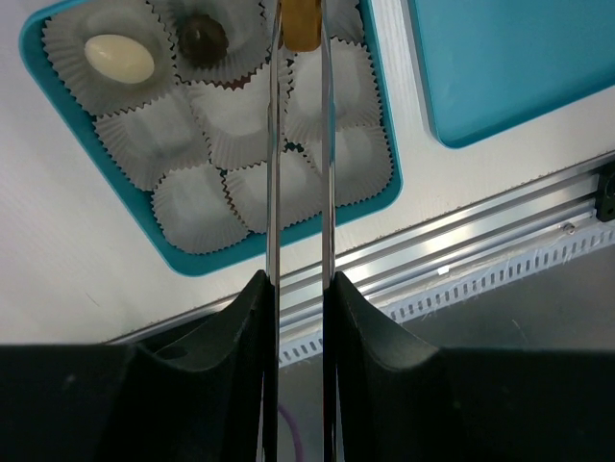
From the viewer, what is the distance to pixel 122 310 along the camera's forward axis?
36.4 cm

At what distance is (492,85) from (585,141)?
0.127 meters

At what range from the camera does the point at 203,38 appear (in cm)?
23.0

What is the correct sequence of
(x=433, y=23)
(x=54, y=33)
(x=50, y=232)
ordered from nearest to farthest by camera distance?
(x=54, y=33)
(x=433, y=23)
(x=50, y=232)

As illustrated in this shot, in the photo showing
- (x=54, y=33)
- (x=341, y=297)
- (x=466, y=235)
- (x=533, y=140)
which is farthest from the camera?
(x=466, y=235)

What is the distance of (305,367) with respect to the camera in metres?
0.462

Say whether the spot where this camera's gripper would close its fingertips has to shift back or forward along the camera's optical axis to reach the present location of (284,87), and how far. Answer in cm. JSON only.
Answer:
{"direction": "forward", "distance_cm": 9.8}

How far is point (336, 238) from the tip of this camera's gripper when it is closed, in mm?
215

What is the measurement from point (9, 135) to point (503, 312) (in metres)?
0.530

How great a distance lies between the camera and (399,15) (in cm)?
26.2

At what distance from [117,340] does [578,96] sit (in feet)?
1.599

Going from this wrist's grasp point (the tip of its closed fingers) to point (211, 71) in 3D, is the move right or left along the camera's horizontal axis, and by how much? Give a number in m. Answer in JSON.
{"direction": "left", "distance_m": 0.058}

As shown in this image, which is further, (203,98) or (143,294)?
(143,294)

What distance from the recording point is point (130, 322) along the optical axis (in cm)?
37.6

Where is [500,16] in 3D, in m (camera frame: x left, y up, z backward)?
(-0.141, 0.159, -0.274)

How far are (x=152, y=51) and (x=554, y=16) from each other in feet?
0.954

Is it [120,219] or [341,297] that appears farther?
[120,219]

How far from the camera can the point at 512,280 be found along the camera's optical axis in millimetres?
443

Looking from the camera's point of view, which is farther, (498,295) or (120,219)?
(498,295)

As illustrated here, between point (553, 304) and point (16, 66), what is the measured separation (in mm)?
594

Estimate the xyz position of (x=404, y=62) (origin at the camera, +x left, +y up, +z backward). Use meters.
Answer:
(-0.071, 0.128, -0.280)

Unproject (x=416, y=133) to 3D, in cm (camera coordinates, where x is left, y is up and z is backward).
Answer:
(-9.1, 8.3, -31.5)

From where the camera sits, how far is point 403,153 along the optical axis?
32.4cm

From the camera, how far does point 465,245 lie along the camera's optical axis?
39.9cm

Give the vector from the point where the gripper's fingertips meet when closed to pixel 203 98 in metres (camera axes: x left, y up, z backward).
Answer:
(0.067, 0.108, -0.101)

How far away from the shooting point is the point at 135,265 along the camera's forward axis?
33.8 centimetres

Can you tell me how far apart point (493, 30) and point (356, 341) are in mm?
293
